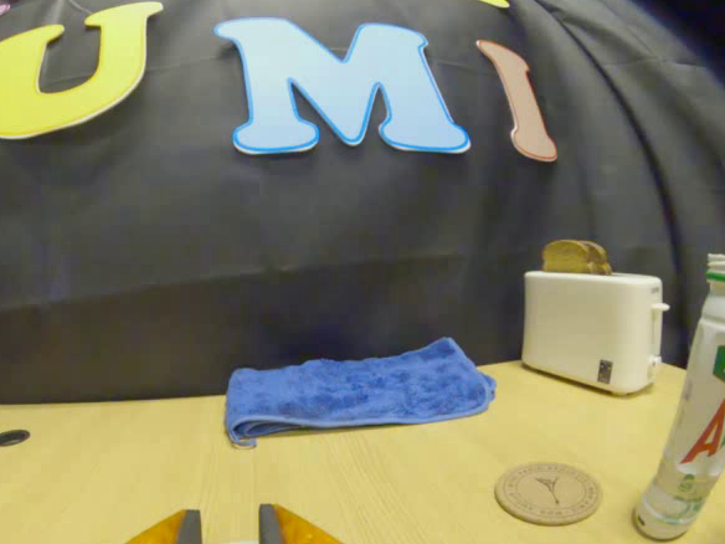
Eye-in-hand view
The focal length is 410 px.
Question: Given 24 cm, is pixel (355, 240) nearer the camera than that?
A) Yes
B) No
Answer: B

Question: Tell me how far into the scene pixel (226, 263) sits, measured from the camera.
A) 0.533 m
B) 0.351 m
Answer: A

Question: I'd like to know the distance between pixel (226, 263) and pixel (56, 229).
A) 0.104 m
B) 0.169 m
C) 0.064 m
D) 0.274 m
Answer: D

